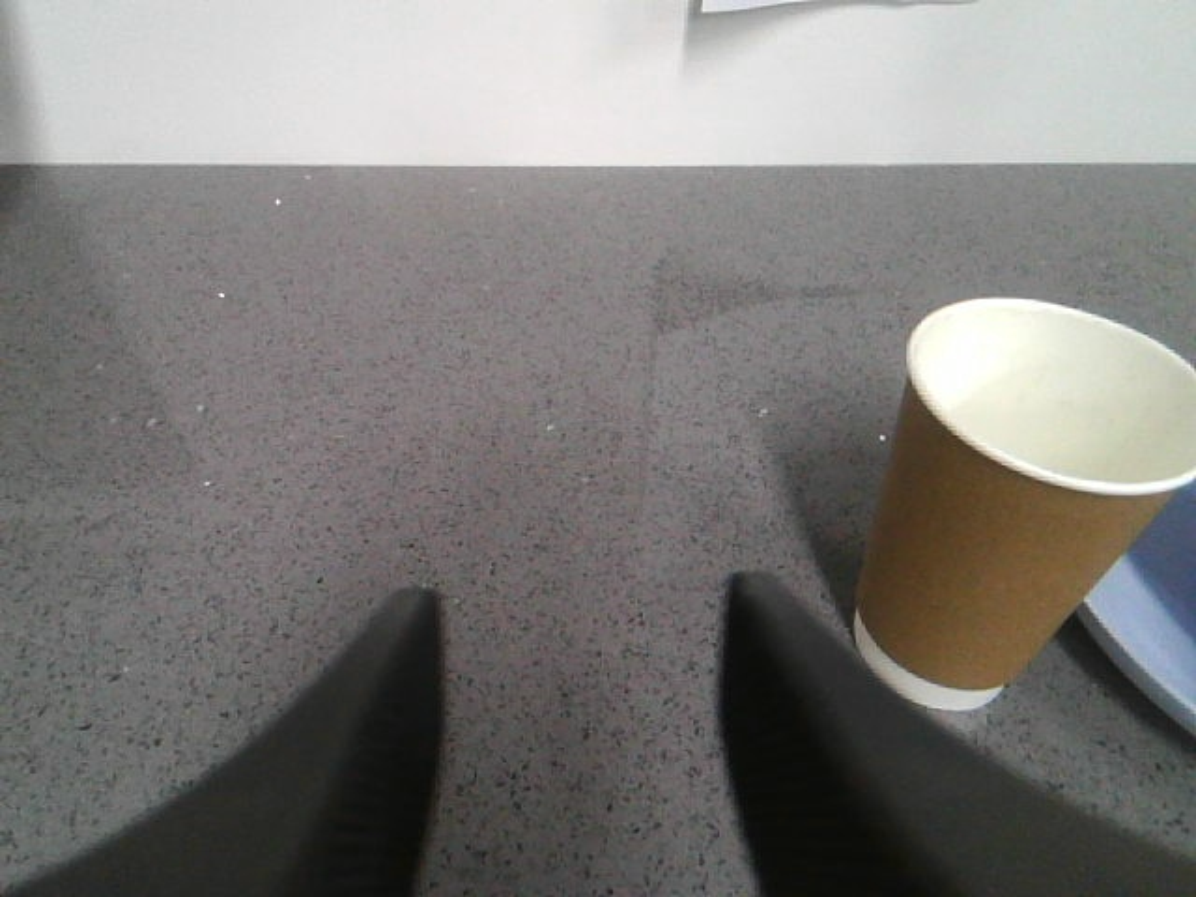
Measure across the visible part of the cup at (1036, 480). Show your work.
Real size ≈ 14.3 cm
Endpoints: (991, 700), (1073, 308)
Size in the image = √((1073 - 991)² + (700 - 308)²) = 400 px
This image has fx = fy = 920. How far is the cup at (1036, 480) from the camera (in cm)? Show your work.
Distance = focal length · real size / size in the image = 920 · 14.3 / 400 = 32.9 cm
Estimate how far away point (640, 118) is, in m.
0.656
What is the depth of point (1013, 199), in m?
0.643
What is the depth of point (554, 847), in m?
0.291
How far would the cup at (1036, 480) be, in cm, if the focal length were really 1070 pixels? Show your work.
Distance = focal length · real size / size in the image = 1070 · 14.3 / 400 = 38.3 cm
